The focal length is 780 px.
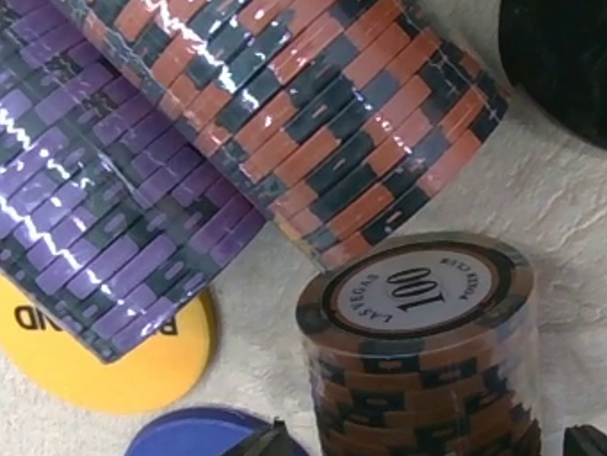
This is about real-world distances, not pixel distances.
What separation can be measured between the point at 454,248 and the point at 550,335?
1.35 inches

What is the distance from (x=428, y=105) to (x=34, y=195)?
5.5 cm

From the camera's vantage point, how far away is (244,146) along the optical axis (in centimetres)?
10.4

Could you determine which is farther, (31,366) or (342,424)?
(31,366)

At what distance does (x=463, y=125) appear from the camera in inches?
3.97

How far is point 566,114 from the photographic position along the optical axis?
0.11m

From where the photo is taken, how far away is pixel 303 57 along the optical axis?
0.10 metres

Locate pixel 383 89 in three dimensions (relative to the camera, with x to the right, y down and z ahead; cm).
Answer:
(1.0, -1.7, 9.8)

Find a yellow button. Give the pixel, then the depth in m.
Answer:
[98, 385], 0.175 m

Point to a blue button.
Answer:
[189,453]

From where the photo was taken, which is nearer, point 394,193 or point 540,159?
point 394,193

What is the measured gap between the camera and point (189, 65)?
0.10 m

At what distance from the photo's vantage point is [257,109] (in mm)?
100

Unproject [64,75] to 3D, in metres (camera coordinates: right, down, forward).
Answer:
(-0.032, -0.021, 0.114)

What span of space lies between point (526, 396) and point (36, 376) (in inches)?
4.29

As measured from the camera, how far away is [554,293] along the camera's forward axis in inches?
5.64

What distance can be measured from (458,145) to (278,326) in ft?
0.24

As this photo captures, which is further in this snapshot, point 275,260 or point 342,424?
point 275,260

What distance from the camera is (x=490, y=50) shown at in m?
0.13
